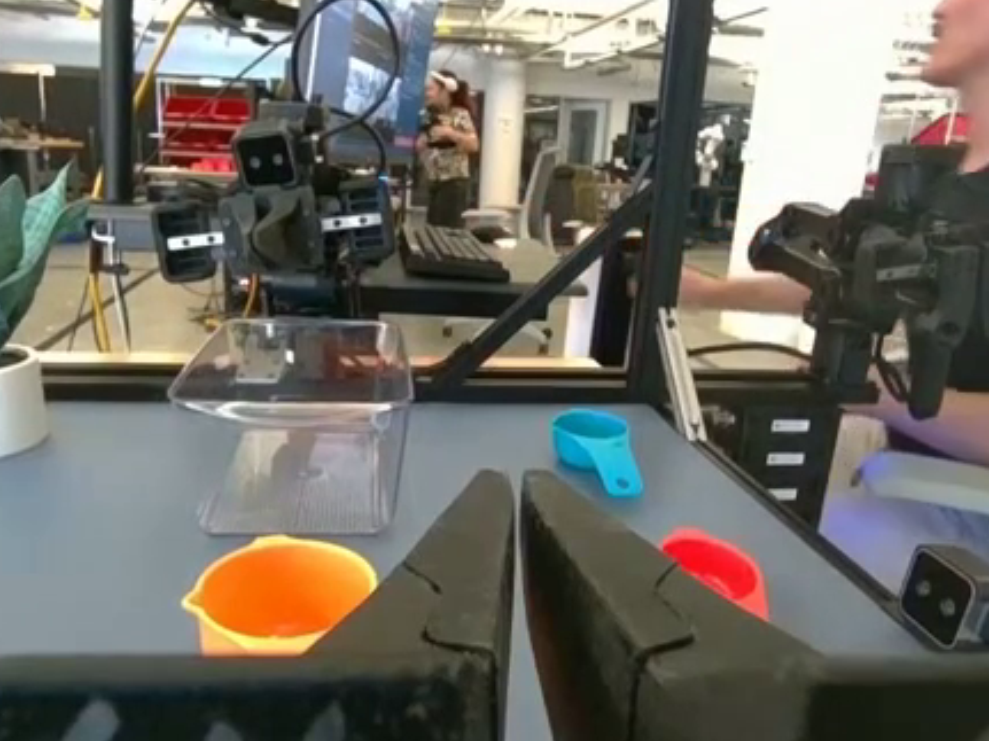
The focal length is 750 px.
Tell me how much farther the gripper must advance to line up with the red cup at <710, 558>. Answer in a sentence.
To be level with the red cup at <710, 558>, the gripper must still advance 28.5 cm.

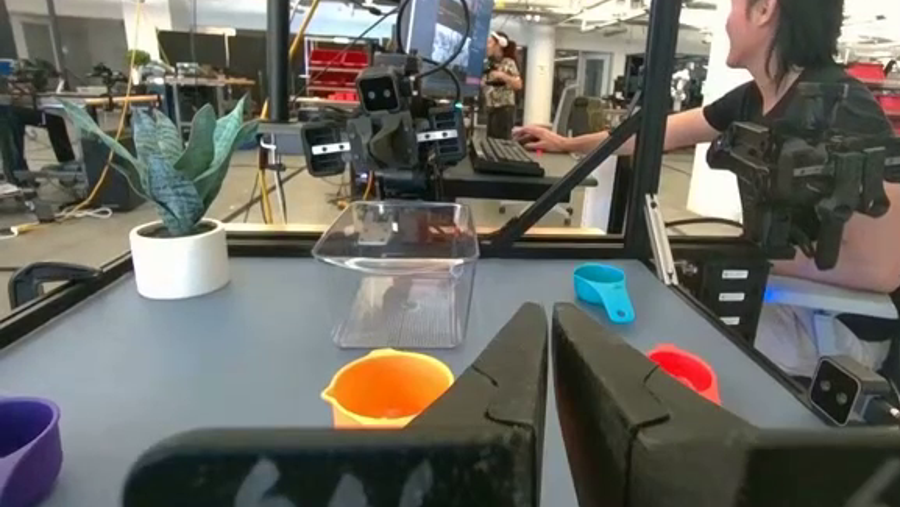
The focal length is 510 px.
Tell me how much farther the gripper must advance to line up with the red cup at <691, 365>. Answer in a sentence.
To be level with the red cup at <691, 365>, the gripper must still advance 28.3 cm.

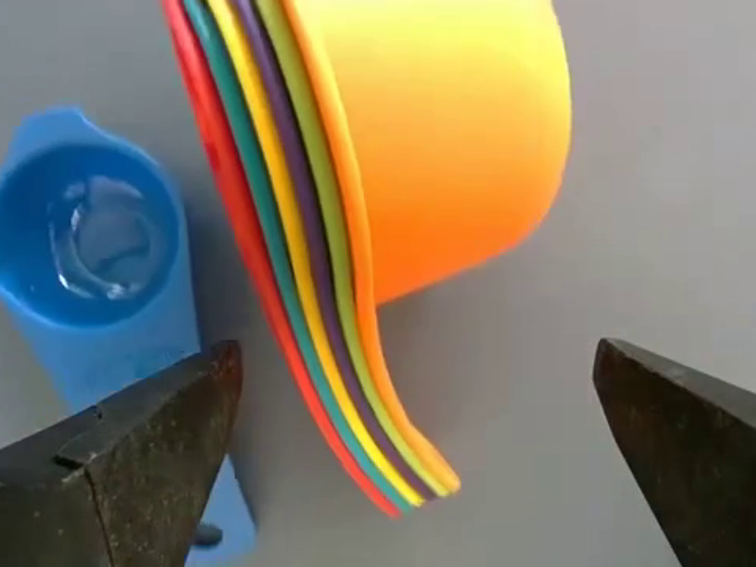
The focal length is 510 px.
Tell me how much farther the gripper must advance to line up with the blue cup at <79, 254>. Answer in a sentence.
To be level with the blue cup at <79, 254>, the gripper must still advance 3.2 cm.

